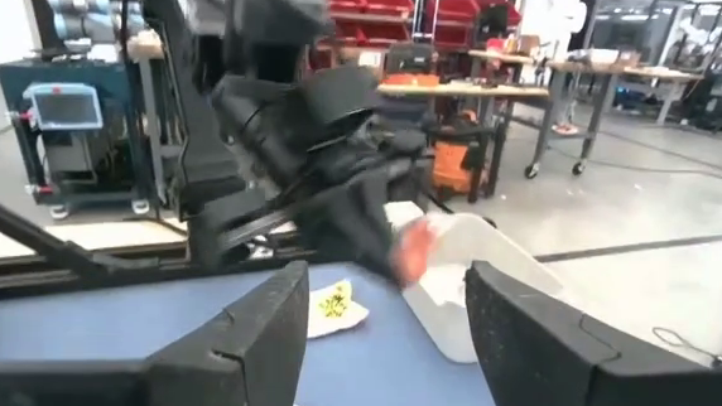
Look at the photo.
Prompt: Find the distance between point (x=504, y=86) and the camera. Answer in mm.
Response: around 3328 mm

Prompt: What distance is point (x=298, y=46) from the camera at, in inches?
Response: around 10.6 in

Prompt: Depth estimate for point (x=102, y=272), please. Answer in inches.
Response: around 19.4 in

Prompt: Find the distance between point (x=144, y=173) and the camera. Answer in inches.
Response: around 94.0 in

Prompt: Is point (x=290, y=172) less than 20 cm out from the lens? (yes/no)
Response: no

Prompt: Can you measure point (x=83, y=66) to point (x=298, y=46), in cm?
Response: around 240.4 cm

